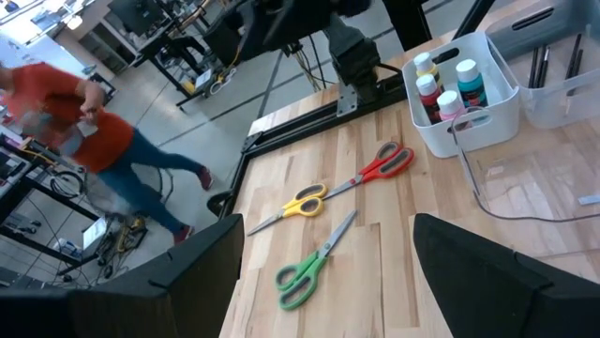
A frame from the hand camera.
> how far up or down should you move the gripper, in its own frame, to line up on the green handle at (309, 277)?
down: 0.261m
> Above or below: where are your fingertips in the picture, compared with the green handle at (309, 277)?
above
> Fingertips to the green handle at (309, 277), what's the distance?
roughly 0.391m
